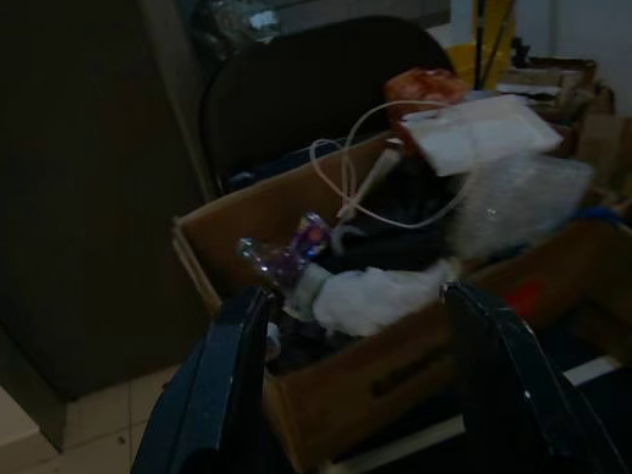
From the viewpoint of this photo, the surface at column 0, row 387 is 917 mm away.
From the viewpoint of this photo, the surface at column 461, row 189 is 568 mm away.
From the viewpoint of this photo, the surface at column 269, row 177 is 709 mm away.
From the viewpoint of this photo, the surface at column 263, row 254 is 615 mm away.
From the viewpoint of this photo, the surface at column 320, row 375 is 425 mm away.
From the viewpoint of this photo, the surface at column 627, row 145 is 1091 mm away.
